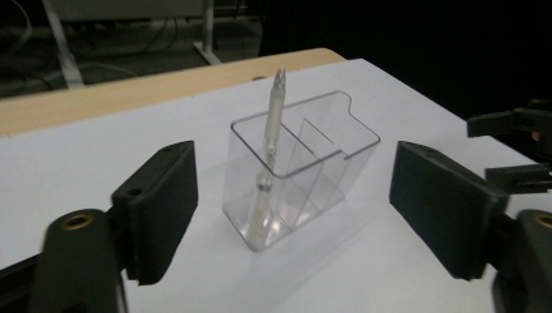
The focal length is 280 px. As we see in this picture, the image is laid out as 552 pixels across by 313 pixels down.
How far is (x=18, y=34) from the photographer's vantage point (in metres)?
1.471

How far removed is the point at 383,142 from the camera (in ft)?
1.318

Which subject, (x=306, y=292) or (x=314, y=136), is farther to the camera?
(x=314, y=136)

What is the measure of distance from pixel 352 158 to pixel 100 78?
1550mm

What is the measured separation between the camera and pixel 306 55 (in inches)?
23.73

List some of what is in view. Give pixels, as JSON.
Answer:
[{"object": "pen", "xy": [271, 140]}]

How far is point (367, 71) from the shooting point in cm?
56.1

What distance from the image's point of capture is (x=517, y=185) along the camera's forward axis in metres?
0.227

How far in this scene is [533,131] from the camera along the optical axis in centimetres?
27.4

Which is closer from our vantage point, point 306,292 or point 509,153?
point 306,292

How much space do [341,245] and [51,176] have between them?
10.92 inches

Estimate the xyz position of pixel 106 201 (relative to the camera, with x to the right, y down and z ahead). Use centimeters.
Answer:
(-15.2, 4.0, 25.1)

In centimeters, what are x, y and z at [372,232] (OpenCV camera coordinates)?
(9.8, 7.7, 28.7)

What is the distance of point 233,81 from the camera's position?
47.1 centimetres

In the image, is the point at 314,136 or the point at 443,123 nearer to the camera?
the point at 314,136

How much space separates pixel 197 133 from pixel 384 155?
0.804 feet

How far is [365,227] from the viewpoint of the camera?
28.9 cm

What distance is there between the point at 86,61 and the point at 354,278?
172.2 centimetres
